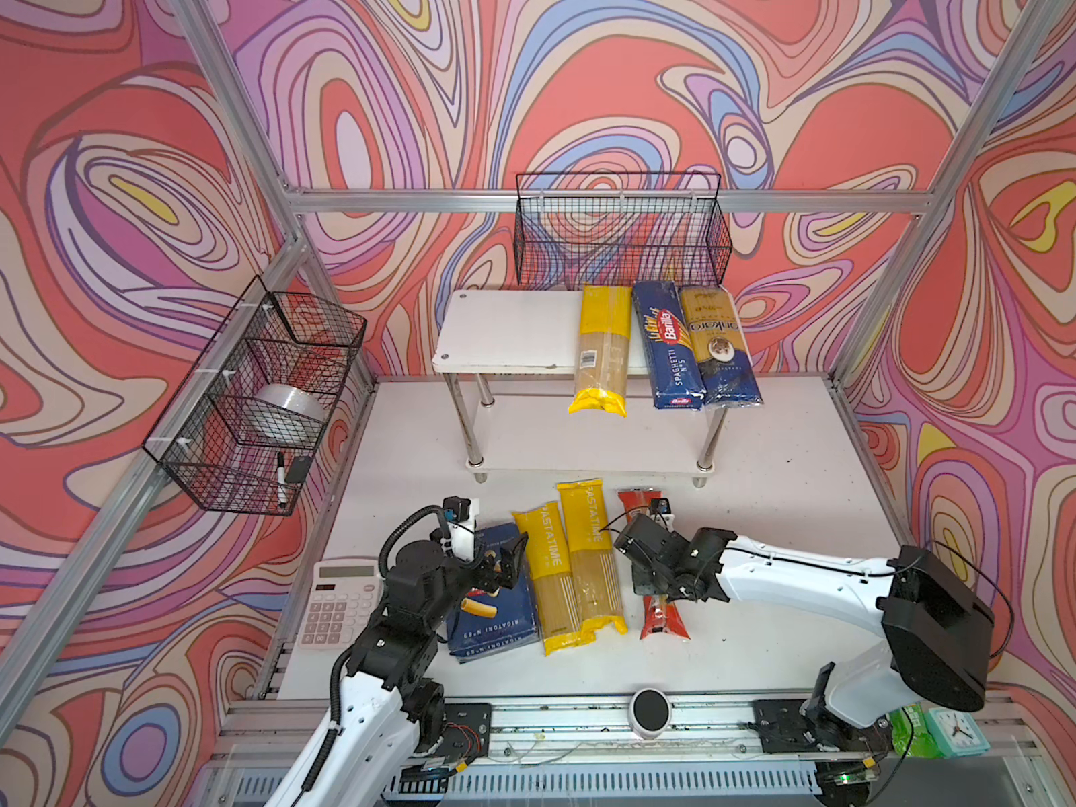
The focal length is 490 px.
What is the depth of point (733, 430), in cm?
114.4
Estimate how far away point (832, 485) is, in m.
1.047
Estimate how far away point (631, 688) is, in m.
0.787
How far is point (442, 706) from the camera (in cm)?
68.3
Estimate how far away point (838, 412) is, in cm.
118.9
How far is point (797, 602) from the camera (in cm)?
52.8
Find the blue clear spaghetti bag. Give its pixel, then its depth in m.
(729, 380), 0.706 m
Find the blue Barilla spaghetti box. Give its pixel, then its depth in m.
(678, 382), 0.690 m
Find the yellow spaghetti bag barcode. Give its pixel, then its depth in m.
(602, 377), 0.709 m
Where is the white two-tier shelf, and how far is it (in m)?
(514, 417), 1.108 m
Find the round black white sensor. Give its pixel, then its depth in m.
(650, 709), 0.724 m
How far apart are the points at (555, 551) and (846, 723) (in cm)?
50.2
